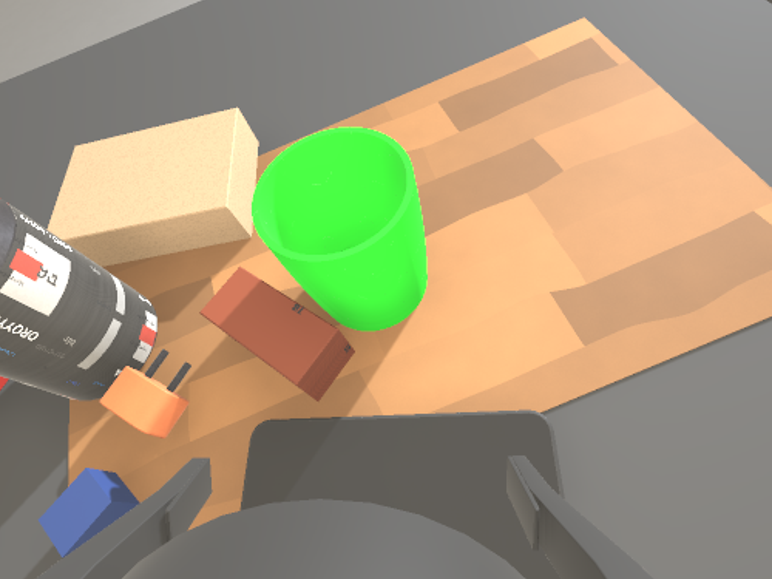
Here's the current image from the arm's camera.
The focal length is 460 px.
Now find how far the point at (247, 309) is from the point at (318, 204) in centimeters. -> 6.9
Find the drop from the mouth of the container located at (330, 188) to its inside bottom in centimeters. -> 8.3
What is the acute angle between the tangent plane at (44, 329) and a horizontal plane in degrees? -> 90
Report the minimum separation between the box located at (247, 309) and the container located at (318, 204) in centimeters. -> 0.6
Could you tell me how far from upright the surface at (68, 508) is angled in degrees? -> 90
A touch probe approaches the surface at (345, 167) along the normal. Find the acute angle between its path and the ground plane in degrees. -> 1
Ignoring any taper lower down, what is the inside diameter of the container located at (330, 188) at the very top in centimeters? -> 6.9
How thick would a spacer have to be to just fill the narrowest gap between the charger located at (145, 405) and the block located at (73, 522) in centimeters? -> 2.8
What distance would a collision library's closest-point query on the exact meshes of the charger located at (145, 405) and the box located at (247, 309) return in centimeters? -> 2.5
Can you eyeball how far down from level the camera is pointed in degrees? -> 60
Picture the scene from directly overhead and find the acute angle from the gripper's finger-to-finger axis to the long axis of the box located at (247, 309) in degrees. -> 36
